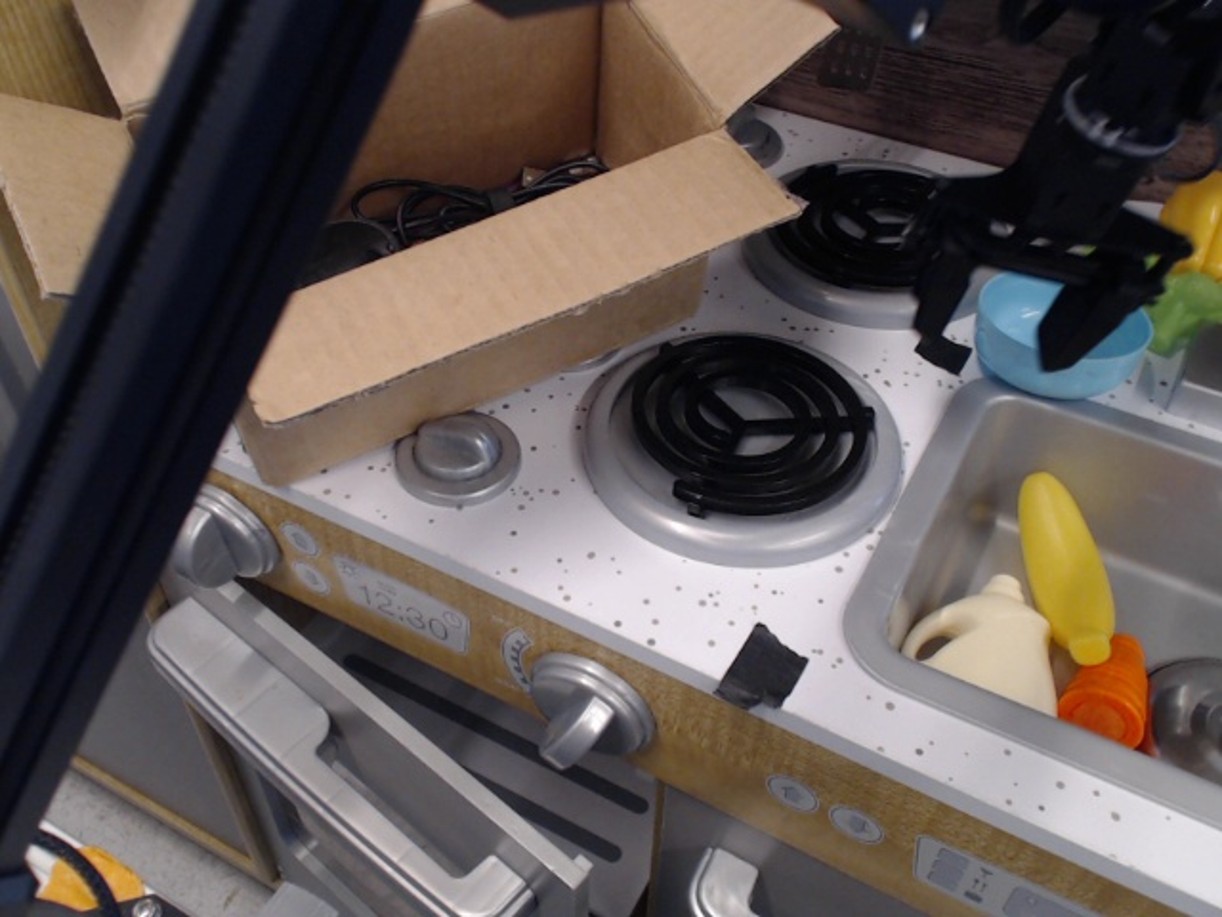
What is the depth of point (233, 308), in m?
0.162
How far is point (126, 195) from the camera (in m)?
0.157
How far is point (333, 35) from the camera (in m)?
0.150
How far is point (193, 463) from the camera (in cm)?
17.2
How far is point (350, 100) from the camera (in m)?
0.157
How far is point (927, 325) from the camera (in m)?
0.470
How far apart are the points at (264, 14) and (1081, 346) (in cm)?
39.7
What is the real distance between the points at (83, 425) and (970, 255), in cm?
35.7
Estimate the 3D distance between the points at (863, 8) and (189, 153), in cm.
9.3
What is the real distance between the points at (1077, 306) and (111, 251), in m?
0.401
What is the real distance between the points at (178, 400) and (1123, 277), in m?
0.382
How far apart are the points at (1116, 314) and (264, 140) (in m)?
0.384
